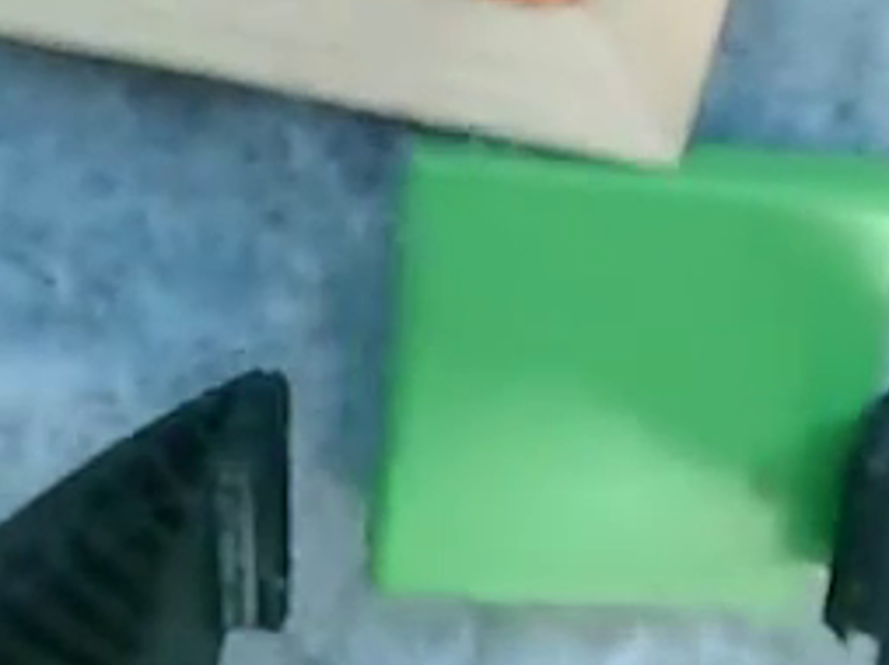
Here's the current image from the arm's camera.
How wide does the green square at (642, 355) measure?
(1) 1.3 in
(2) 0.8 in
(1)

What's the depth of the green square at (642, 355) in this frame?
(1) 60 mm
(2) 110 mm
(2)

